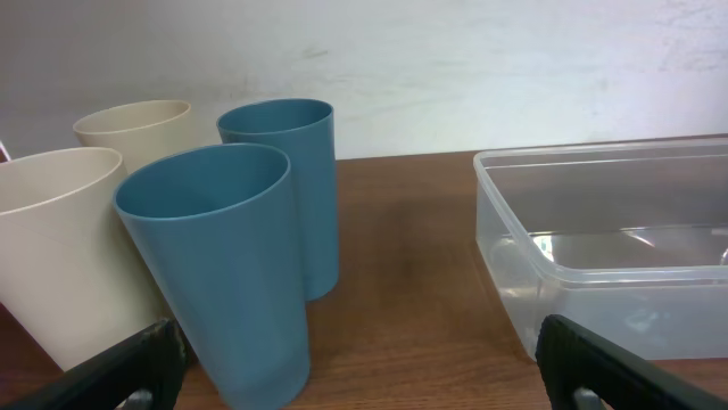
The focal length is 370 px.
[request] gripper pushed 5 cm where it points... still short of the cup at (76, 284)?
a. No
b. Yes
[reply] b. Yes
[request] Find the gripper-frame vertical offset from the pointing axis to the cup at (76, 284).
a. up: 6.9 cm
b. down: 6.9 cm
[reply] b. down: 6.9 cm
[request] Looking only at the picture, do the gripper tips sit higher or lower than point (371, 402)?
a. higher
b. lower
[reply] a. higher
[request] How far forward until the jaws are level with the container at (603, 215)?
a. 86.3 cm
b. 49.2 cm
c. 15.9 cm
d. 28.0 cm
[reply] d. 28.0 cm
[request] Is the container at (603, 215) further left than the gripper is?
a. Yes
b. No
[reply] b. No
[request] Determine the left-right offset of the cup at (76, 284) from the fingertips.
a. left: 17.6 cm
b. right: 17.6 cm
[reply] a. left: 17.6 cm
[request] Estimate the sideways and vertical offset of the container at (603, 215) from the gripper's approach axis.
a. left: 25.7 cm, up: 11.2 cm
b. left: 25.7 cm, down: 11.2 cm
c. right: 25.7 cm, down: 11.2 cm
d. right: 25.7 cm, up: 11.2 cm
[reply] c. right: 25.7 cm, down: 11.2 cm
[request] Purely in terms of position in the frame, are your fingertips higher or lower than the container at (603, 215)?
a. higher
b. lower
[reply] b. lower
